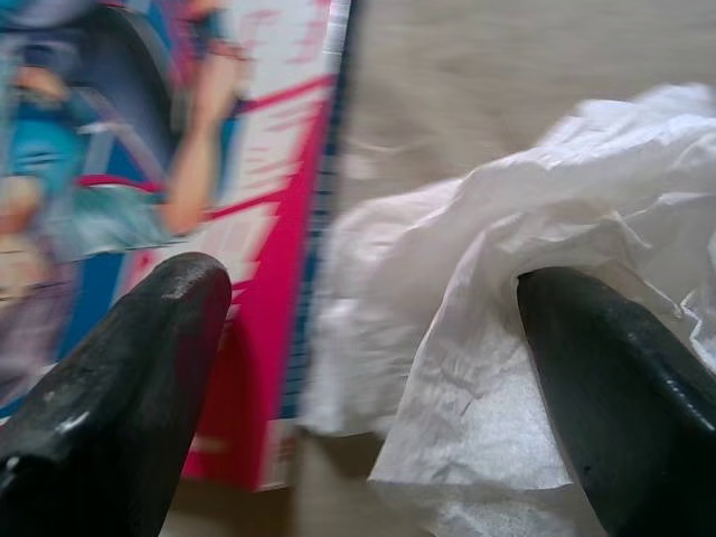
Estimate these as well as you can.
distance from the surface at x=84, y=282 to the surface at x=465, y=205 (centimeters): 10.2
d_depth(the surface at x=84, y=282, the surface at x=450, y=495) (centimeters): 3.4
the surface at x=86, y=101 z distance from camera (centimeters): 13.4
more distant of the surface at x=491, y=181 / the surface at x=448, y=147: surface at x=448, y=147
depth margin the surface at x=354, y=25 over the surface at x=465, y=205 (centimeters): 4.4
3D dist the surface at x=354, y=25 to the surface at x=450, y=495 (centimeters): 13.3
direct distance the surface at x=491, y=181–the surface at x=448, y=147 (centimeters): 3.5
